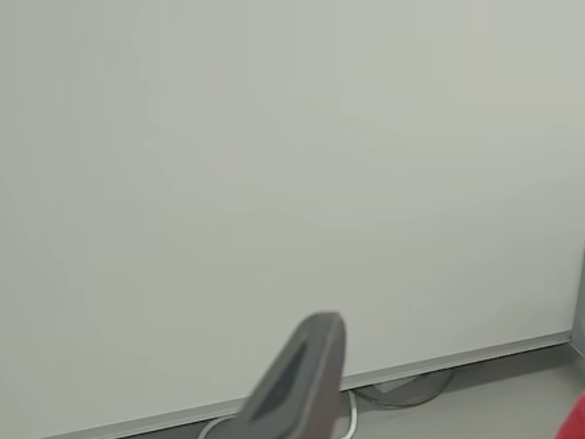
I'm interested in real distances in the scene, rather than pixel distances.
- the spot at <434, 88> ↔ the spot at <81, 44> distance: 32.0cm
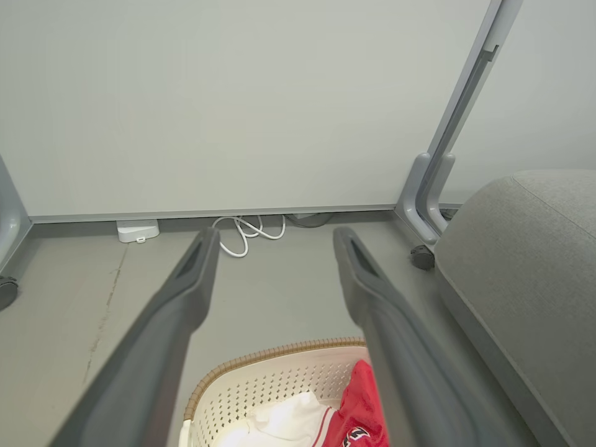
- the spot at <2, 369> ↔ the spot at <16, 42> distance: 52.7cm
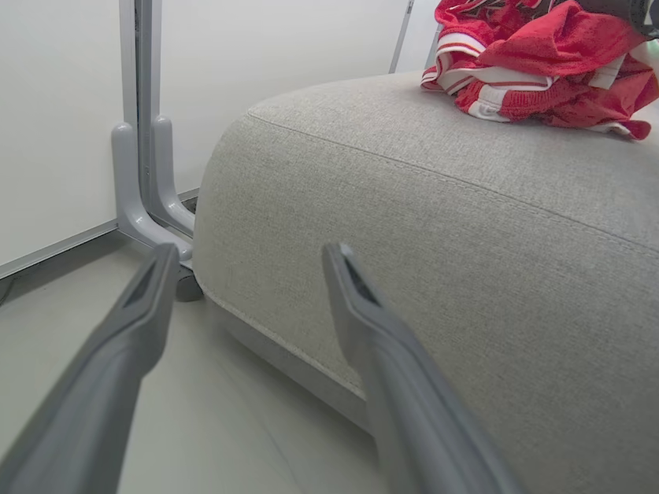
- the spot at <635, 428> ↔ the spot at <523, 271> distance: 11.8cm
